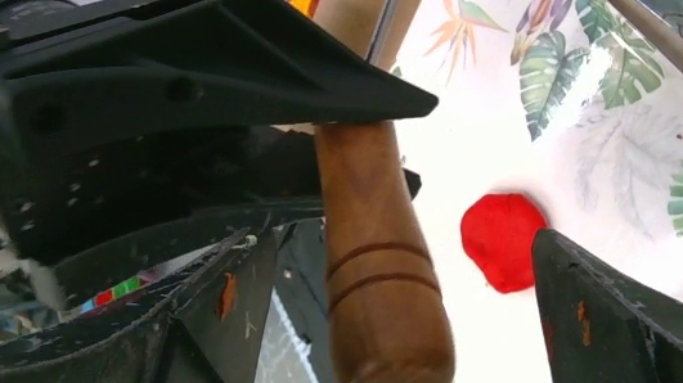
The small wooden-handled rolling pin at 392,352 has a depth from the camera of 120 mm.
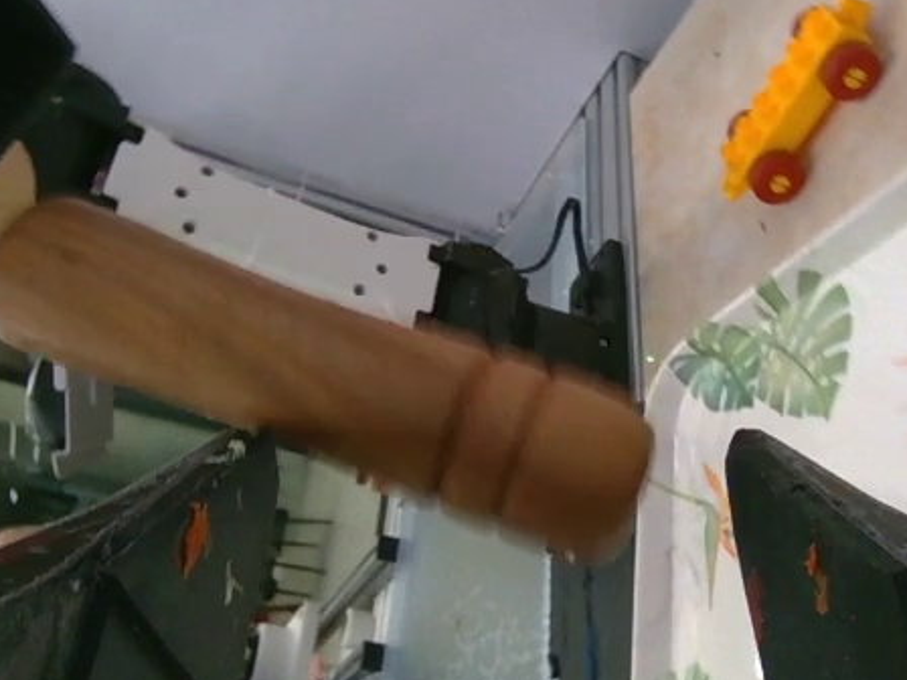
The brown wooden handle at 497,436 has a depth from the camera of 136 mm.
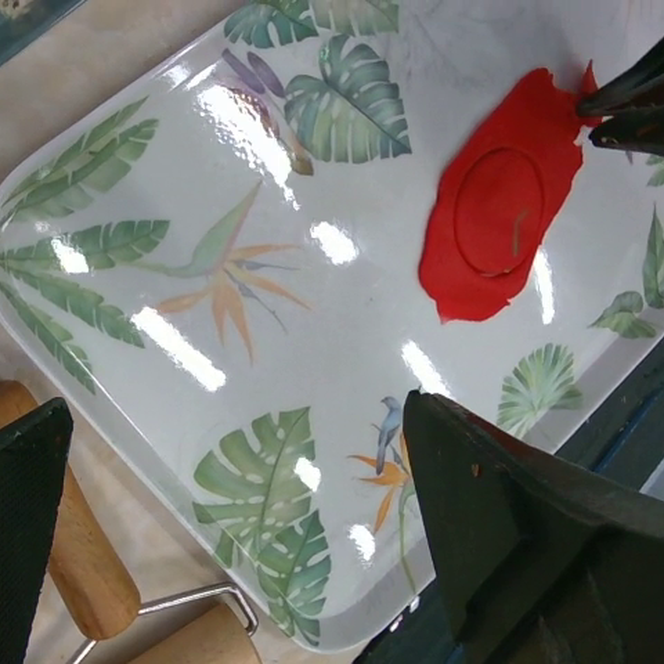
The leaf-print tray at 202,234 has a depth from the camera of 257 mm.
